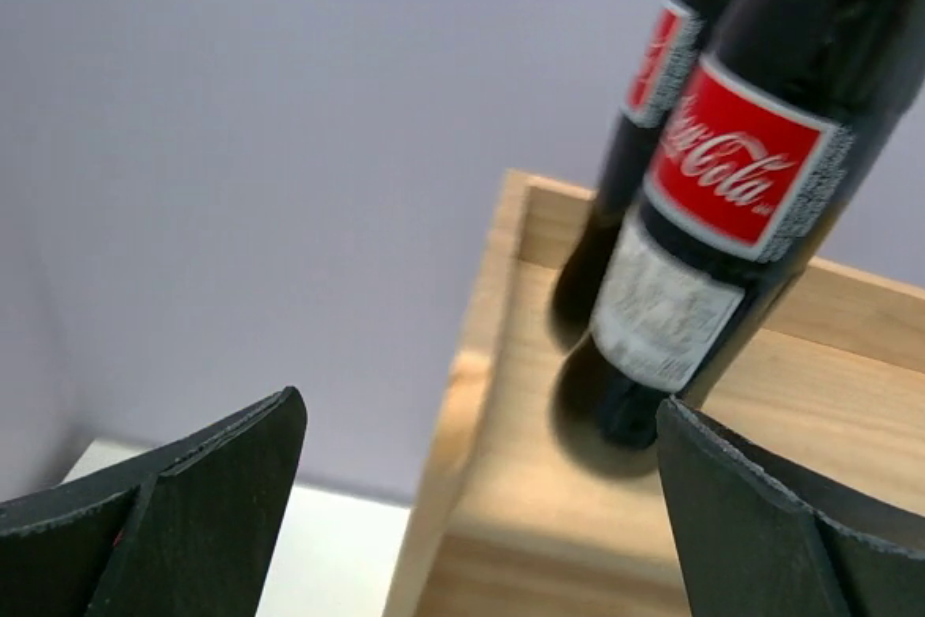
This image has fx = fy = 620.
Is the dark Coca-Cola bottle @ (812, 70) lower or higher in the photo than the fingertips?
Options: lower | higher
higher
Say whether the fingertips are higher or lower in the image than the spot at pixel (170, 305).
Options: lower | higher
lower
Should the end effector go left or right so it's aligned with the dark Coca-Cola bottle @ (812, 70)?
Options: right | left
right
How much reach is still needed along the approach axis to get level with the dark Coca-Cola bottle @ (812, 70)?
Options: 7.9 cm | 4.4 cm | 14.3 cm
7.9 cm
